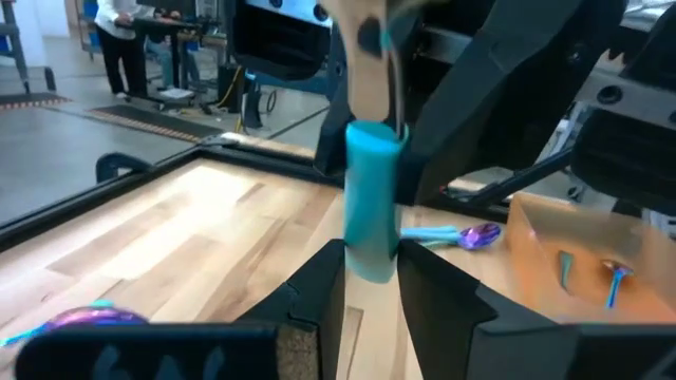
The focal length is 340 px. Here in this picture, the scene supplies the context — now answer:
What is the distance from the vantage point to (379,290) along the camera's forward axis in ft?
1.20

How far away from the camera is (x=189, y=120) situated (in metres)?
3.55

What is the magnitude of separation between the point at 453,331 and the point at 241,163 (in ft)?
1.97

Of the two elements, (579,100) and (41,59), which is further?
(41,59)

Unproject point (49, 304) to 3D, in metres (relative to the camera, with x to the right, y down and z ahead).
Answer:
(-0.249, 0.095, 0.288)

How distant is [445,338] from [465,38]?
0.311ft

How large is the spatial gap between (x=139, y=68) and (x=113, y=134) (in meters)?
1.20

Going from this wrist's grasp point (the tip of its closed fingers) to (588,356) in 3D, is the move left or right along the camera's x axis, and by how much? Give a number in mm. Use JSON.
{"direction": "right", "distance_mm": 16}

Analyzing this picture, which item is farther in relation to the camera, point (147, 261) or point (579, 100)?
point (147, 261)

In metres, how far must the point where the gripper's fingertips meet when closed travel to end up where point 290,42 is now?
0.10

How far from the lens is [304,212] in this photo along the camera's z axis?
0.50m

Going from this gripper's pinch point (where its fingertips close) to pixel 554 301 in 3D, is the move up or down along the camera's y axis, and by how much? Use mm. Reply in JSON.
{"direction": "down", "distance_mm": 80}

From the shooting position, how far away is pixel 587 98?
0.11 metres

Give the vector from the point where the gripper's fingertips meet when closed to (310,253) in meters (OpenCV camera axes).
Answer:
(-0.047, 0.053, 0.299)

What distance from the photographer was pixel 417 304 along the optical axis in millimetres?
85

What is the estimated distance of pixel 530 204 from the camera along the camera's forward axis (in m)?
0.52

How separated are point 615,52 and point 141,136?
344.8 cm

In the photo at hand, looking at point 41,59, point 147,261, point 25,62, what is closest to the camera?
point 147,261

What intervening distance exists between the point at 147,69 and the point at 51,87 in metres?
1.01

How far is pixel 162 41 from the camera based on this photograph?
12.379 feet

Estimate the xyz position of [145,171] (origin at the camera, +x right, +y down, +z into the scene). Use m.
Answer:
(-0.293, -0.033, 0.509)

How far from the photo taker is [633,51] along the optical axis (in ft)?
0.36

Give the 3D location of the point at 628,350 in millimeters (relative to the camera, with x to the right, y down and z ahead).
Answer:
(30, 17, 36)

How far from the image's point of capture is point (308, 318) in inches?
2.34

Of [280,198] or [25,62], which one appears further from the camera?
[25,62]

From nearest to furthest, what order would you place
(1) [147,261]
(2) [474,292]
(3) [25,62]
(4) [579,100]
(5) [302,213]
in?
(2) [474,292] < (4) [579,100] < (1) [147,261] < (5) [302,213] < (3) [25,62]

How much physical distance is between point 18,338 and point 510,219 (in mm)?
557
